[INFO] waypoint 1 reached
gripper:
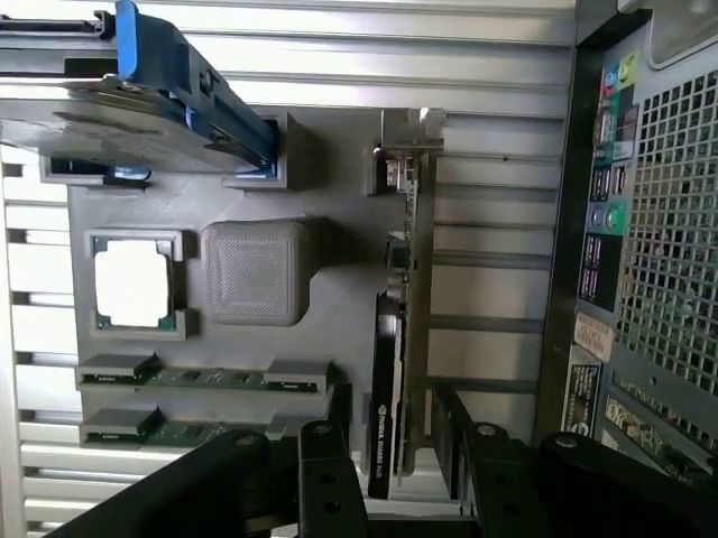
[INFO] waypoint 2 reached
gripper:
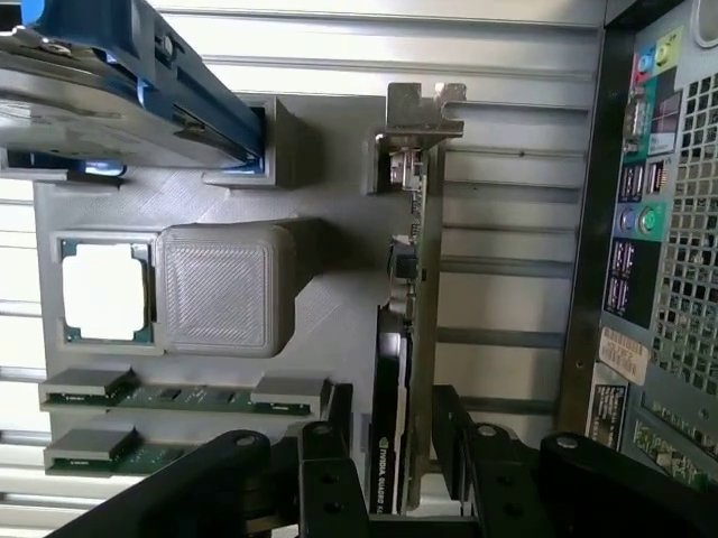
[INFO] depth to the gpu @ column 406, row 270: 0.159 meters.
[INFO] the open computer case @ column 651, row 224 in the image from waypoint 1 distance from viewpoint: 0.186 meters.
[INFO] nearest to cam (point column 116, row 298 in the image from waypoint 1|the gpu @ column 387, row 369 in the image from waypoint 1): The gpu @ column 387, row 369 in the image from waypoint 1.
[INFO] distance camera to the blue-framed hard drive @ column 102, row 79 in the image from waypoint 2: 0.095 meters.
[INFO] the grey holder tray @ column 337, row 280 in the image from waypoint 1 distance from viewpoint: 0.264 meters.
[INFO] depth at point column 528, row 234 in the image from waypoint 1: 0.262 meters.
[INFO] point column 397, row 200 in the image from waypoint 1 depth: 0.257 meters.
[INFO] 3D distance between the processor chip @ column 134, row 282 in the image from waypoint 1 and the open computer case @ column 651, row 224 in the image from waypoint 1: 0.264 meters.
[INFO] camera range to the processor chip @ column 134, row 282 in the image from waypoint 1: 0.253 meters.
